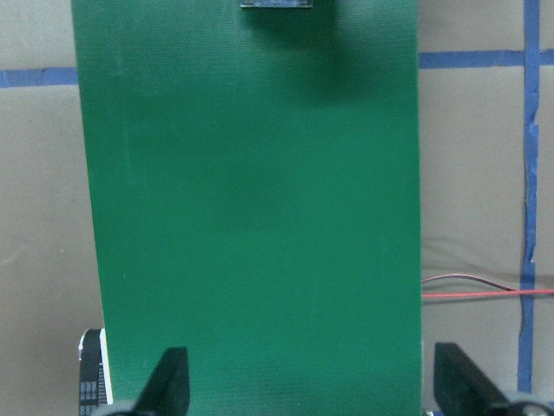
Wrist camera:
Depth check: which is nearer the camera, pixel (x=42, y=358) or pixel (x=365, y=273)? -> Pixel (x=365, y=273).
Tell me which of pixel (x=493, y=109) and pixel (x=194, y=265) sits nearer to the lens. -> Pixel (x=194, y=265).
distance from camera to pixel (x=332, y=161)? (in cm) -> About 18.1 centimeters.
At what distance from the camera does pixel (x=478, y=64) appear? (in cm) -> About 25.0 centimeters.
What's the distance to pixel (x=539, y=358) from the camera position? (in cm) -> About 27.2 centimeters.
Judging from the image, how far is pixel (x=478, y=64) from pixel (x=493, y=109)? (in cm) -> About 3.0 centimeters.
